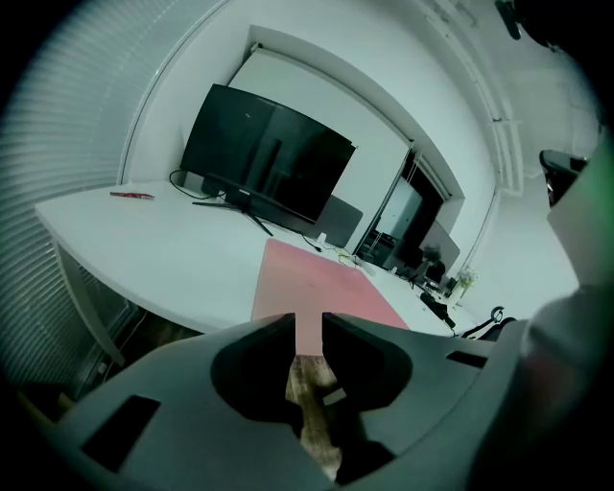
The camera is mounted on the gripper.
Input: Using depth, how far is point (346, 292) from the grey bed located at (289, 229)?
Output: grey bed not visible
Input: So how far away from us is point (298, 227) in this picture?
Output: 74.8cm
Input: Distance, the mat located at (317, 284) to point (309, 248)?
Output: 27.1cm
